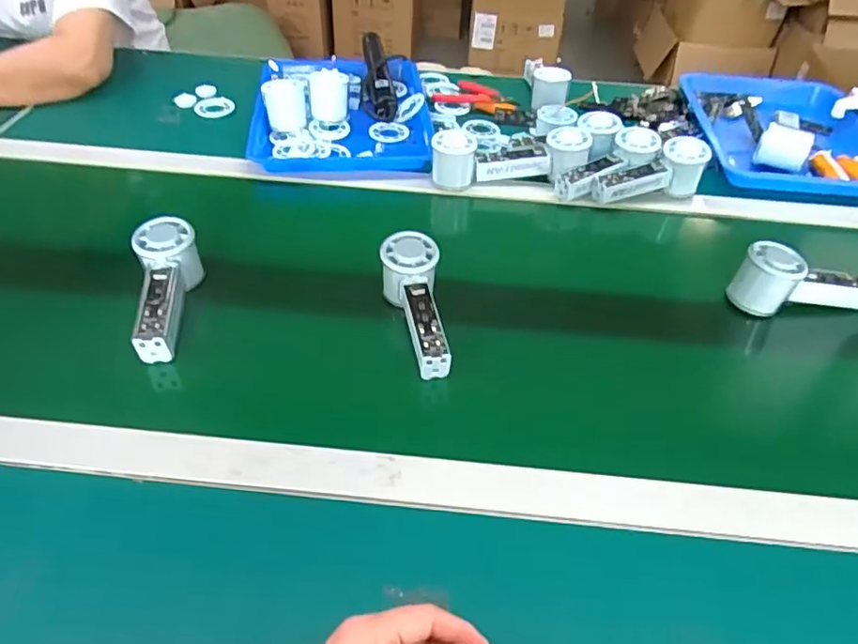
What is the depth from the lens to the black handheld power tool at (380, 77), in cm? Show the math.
Edge pixels: (371, 31), (382, 121)
Real size across the view: about 14.7 cm
Size in the image = sqrt((382 - 371)^2 + (121 - 31)^2) = 91 px
Focal length: about 580 px
Distance from the camera = focal length * real size / size in the image = 580 * 14.7 / 91 = 93.7 cm
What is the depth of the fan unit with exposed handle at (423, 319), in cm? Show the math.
Edge pixels: (406, 230), (423, 380)
Real size across the view: about 14.8 cm
Size in the image = sqrt((423 - 406)^2 + (380 - 230)^2) = 151 px
Distance from the camera = focal length * real size / size in the image = 580 * 14.8 / 151 = 56.8 cm
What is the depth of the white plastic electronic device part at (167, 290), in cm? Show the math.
Edge pixels: (167, 215), (168, 363)
Real size across the view: about 14.5 cm
Size in the image = sqrt((168 - 167)^2 + (363 - 215)^2) = 148 px
Distance from the camera = focal length * real size / size in the image = 580 * 14.5 / 148 = 56.8 cm
